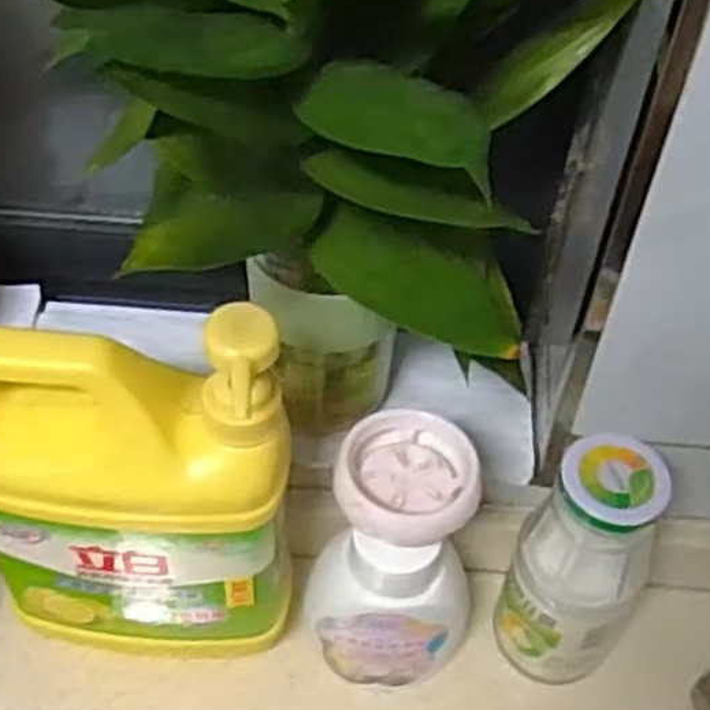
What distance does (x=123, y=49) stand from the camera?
0.29 meters

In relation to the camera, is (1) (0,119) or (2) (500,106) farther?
(1) (0,119)

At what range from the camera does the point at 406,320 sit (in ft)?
1.33

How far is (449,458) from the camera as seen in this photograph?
1.542 feet

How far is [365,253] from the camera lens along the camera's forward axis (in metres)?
0.42

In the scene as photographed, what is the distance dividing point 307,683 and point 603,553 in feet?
0.60

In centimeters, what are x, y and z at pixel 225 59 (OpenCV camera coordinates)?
(-4.0, -9.1, 31.9)

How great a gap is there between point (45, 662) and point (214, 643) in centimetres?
10.3

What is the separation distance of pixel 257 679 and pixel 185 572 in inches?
4.89

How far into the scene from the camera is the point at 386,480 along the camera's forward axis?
0.46m

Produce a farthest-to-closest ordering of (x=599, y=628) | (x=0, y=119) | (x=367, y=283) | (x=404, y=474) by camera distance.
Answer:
1. (x=0, y=119)
2. (x=599, y=628)
3. (x=404, y=474)
4. (x=367, y=283)

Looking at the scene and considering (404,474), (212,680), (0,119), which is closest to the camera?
(404,474)

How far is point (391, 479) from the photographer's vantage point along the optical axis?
457 millimetres

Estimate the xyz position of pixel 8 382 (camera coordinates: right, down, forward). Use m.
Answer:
(-0.143, 0.011, 0.420)

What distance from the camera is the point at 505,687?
577 millimetres

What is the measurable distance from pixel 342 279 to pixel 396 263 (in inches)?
0.89

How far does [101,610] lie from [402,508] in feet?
0.57

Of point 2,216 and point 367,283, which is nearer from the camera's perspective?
point 367,283

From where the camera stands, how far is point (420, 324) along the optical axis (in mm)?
403

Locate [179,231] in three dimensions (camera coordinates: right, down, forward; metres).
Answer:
(-0.059, -0.042, 0.347)

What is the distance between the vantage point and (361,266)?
0.42 metres

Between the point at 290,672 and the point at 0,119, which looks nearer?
the point at 290,672

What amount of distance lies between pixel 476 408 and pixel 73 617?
0.25 meters
